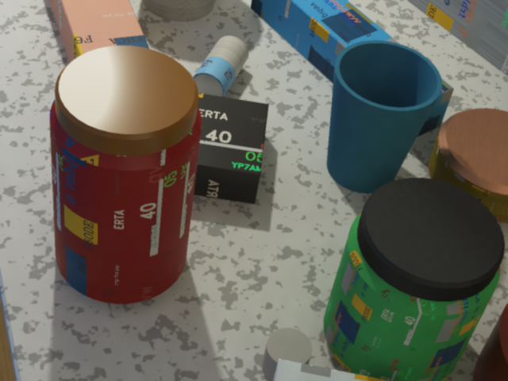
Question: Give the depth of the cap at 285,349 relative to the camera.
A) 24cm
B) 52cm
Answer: B)

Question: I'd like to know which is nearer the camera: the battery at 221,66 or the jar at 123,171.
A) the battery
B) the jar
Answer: B)

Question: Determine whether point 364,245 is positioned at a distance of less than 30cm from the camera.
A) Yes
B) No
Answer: B)

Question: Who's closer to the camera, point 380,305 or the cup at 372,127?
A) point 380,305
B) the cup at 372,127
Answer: A)

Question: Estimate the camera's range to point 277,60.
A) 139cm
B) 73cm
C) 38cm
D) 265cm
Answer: B)

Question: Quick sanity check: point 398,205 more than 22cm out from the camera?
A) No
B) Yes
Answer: B)

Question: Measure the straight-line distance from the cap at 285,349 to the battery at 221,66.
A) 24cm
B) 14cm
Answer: A)

